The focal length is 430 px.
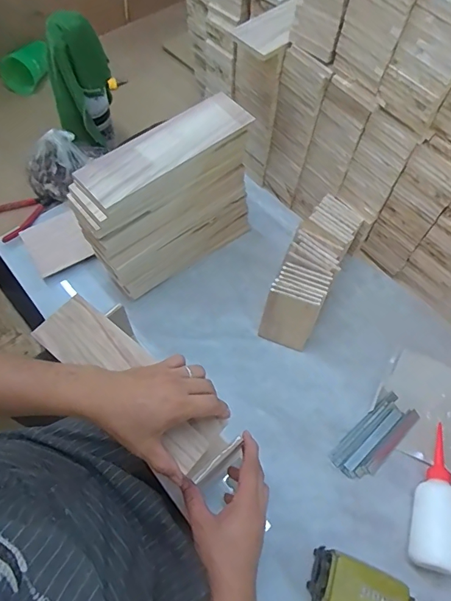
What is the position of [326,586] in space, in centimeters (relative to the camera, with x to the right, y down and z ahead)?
(11.5, 32.4, 48.4)

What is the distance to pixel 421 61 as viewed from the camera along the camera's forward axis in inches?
18.47

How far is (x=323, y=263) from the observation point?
0.64m

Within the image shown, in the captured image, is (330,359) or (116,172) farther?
(330,359)

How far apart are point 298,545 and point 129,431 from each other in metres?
0.30

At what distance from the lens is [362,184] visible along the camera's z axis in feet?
2.14

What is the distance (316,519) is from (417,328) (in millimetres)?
337

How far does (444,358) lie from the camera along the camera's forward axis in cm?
66.0

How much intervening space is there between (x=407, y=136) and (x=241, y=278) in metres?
0.33

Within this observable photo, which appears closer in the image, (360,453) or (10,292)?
(360,453)

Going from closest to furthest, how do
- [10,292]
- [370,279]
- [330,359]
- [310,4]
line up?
1. [310,4]
2. [330,359]
3. [370,279]
4. [10,292]

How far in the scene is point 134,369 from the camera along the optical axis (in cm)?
47.3

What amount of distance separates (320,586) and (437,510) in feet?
0.57

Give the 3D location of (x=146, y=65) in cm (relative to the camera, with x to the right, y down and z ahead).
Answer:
(-18.7, -55.6, 101.4)

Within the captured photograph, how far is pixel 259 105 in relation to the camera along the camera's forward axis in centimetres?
70.6

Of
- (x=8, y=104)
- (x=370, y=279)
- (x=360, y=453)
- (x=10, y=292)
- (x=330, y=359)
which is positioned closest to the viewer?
(x=360, y=453)

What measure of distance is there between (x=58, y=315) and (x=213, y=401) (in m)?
0.23

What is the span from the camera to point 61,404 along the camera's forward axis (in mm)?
404

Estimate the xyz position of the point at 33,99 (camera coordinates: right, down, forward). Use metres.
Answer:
(-0.448, -0.470, 1.001)

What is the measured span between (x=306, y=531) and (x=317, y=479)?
0.07 meters

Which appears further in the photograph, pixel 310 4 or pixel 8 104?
pixel 8 104

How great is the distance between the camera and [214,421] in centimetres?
48.4

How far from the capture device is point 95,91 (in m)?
0.71
